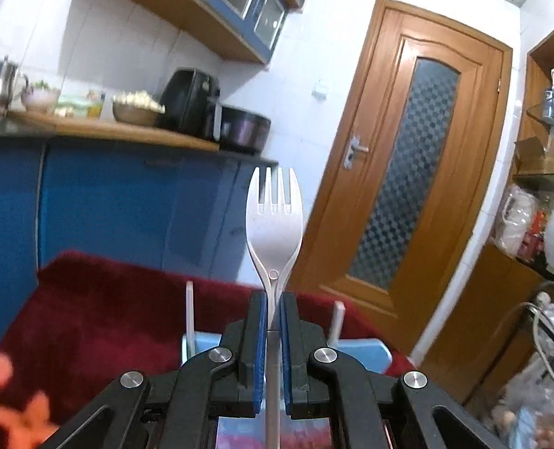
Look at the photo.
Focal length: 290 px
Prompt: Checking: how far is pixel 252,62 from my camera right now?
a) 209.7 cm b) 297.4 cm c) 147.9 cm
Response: c

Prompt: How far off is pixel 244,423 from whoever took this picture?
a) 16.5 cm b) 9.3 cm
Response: a

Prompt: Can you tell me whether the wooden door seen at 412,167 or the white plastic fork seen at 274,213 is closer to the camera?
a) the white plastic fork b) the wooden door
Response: a

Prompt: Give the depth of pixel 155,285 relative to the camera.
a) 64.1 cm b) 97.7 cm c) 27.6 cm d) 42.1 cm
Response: d

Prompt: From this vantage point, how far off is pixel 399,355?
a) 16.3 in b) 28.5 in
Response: a

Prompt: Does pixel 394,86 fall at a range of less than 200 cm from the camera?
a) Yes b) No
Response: a

